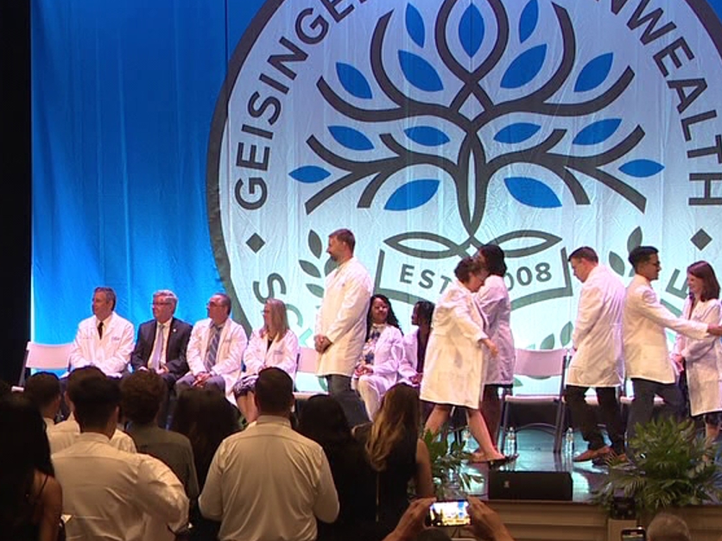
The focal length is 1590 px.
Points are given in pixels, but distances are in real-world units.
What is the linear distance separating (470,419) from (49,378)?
4523mm

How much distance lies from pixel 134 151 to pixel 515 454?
4344 millimetres

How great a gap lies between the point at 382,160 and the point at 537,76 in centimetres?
135

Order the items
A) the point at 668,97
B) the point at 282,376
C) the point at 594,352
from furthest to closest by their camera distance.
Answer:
the point at 668,97 → the point at 594,352 → the point at 282,376

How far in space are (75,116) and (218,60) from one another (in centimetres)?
129

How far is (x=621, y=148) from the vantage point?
1220 centimetres

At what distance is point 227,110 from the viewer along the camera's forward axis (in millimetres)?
12801

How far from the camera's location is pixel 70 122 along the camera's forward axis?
513 inches

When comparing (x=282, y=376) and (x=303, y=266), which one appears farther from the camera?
(x=303, y=266)

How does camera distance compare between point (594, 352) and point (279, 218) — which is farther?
point (279, 218)

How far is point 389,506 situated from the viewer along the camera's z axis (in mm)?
5704

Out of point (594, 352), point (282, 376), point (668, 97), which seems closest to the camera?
point (282, 376)

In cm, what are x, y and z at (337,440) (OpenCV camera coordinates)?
(-8, 57, 535)

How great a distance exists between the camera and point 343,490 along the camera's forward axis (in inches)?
214

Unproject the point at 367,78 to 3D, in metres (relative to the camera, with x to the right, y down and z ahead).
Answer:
(0.05, -1.51, 12.60)

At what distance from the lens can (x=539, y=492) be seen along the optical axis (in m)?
8.01

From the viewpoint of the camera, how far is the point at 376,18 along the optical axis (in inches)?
495

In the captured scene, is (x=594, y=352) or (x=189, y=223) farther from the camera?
(x=189, y=223)

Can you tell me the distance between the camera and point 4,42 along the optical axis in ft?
42.6

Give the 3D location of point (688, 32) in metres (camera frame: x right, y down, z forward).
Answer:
(2.43, -1.77, 12.13)

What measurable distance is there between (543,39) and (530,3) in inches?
11.6

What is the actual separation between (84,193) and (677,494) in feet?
22.1

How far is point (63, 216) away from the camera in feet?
42.7
